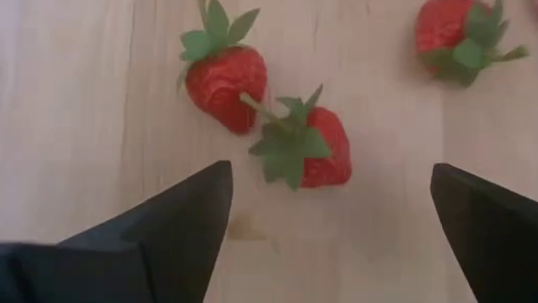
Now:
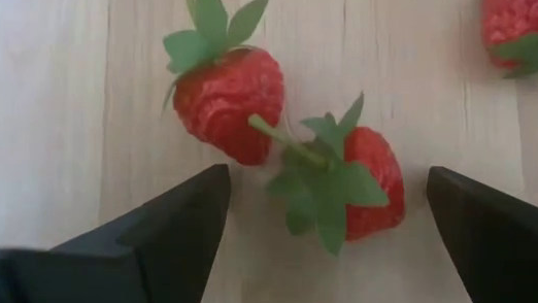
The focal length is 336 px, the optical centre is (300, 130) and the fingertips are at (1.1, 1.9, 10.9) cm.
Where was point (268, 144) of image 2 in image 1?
[253, 118]
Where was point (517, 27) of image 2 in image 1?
[434, 42]
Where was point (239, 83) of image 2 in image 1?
[234, 70]
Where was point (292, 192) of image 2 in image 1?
[267, 151]
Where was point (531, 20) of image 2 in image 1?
[443, 38]
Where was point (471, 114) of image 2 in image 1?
[408, 105]
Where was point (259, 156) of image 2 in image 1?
[245, 127]
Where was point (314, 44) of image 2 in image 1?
[292, 47]
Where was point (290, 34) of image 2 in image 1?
[273, 38]
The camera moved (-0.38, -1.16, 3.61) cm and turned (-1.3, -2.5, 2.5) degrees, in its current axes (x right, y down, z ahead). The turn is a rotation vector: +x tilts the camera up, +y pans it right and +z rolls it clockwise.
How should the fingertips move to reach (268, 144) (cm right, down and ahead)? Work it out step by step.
Same point in image 1: (253, 118)
Lens distortion: small
Corrected for the turn = (253, 118) rotated by (1.3, 2.5, -2.5) degrees = (267, 112)
Disparity in y = 112 - 144 = -32 px
Pixels from centre = 112 - 130 = -18 px
Depth = (focal length * move down - pixels from centre * move ahead) / disparity = (336 * (-1.16) - (-18) * 3.61) / (-32) = (-389.76 - (-64.98)) / (-32) = -324.78 / (-32) = 10.1 cm
Right of the camera = (x - centre x) * depth / focal length = (268 - 300) * 10.1 / 336 = -1.0 cm
Down from the camera = (y - centre y) * depth / focal length = (144 - 130) * 10.1 / 336 = 0.4 cm
Offset = (right, down, depth) - fingertips = (-1.0, 0.4, 10.1) - (1.1, 1.9, 10.9) = (-2.1, -1.5, -0.8) cm
Between the fingers? maybe
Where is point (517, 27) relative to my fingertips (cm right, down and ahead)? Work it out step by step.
Same point in image 1: (434, 42)
Lens distortion: small
Corrected for the turn = (434, 42) rotated by (1.3, 2.5, -2.5) degrees = (448, 26)
Disparity in x = 448 - 517 = -69 px
Pixels from centre = 448 - 300 = 148 px
Depth = (focal length * move right - pixels from centre * move ahead) / disparity = (336 * (-0.38) - 148 * 3.61) / (-69) = (-127.68 - 534.28) / (-69) = -661.96 / (-69) = 9.6 cm
Right of the camera = (x - centre x) * depth / focal length = (517 - 300) * 9.6 / 336 = 6.2 cm
Down from the camera = (y - centre y) * depth / focal length = (27 - 130) * 9.6 / 336 = -2.9 cm
Offset = (right, down, depth) - fingertips = (6.2, -2.9, 9.6) - (1.1, 1.9, 10.9) = (5.1, -4.8, -1.3) cm
Between the fingers? no
